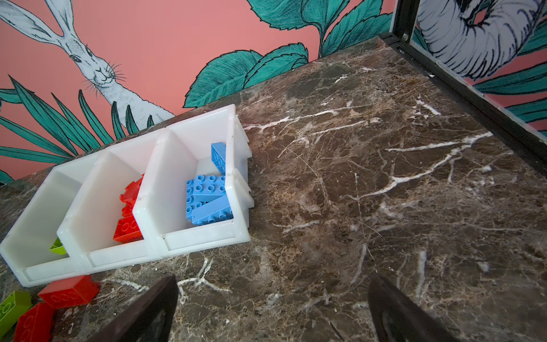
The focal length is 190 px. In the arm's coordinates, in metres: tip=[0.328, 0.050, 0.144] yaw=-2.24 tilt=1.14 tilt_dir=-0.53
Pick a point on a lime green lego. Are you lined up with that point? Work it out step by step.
Lime green lego: at (57, 251)
Going straight down, the gripper lands at: (307, 310)
Error right in the picture ≈ -0.371 m
Error up in the picture ≈ 0.081 m
Picture right, in the arm's axes = (cos(yaw), sin(yaw)) = (cos(-2.24), sin(-2.24)) = (-0.620, -0.784)
Picture up, in the arm's axes = (-sin(yaw), cos(yaw)) = (0.784, -0.620)
Move = error right × picture right + error up × picture up = -0.371 × (-0.620, -0.784) + 0.081 × (0.784, -0.620) = (0.294, 0.241) m
New position = tip + move = (0.328, 0.050) + (0.294, 0.241) = (0.622, 0.291) m
Length of the move = √(0.294² + 0.241²) = 0.380 m
Lined up (within 0.02 m)? 0.380 ≥ 0.02, so no
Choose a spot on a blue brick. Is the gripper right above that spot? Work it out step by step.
Blue brick: at (217, 147)
Going straight down, the gripper lands at: (307, 310)
Error right in the picture ≈ -0.114 m
Error up in the picture ≈ 0.208 m
Picture right, in the arm's axes = (cos(yaw), sin(yaw)) = (cos(-2.24), sin(-2.24)) = (-0.620, -0.784)
Picture up, in the arm's axes = (-sin(yaw), cos(yaw)) = (0.784, -0.620)
Move = error right × picture right + error up × picture up = -0.114 × (-0.620, -0.784) + 0.208 × (0.784, -0.620) = (0.234, -0.040) m
New position = tip + move = (0.328, 0.050) + (0.234, -0.040) = (0.562, 0.010) m
Length of the move = √(0.234² + (-0.040)²) = 0.237 m
Lined up (within 0.02 m)? 0.237 ≥ 0.02, so no
